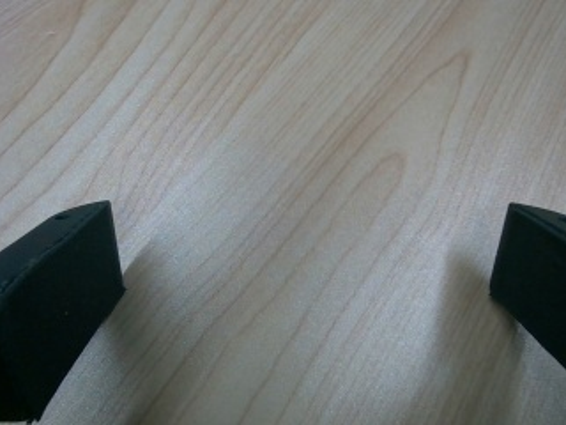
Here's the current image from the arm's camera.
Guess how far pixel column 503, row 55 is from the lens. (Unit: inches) ~5.2 in
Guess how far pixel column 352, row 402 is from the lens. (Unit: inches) ~3.4 in
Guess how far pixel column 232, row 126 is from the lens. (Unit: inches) ~4.6 in
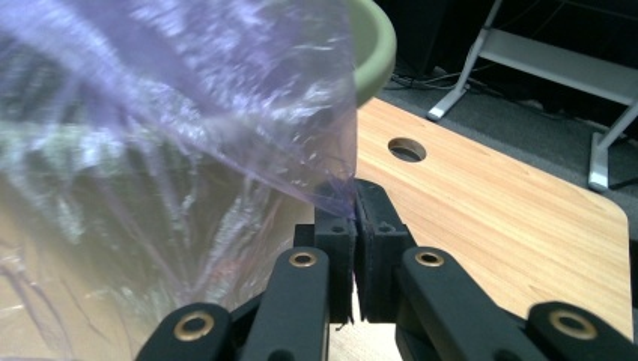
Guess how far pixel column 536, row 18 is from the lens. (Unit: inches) ~62.8 in
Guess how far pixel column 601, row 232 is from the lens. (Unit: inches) ~13.9 in
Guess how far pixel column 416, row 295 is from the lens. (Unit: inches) ~2.5 in
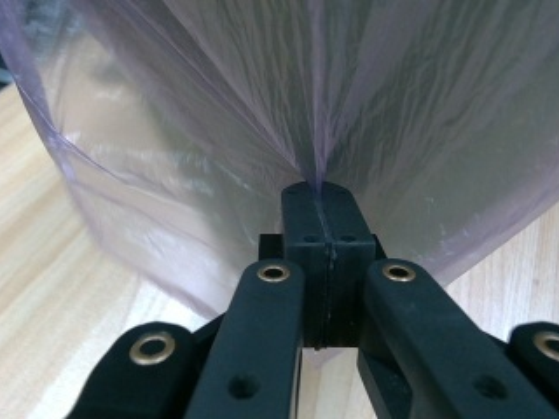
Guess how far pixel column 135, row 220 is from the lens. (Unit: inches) ~8.5 in
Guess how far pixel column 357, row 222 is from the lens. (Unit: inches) ~3.7 in
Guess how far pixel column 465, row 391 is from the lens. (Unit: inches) ~1.9 in
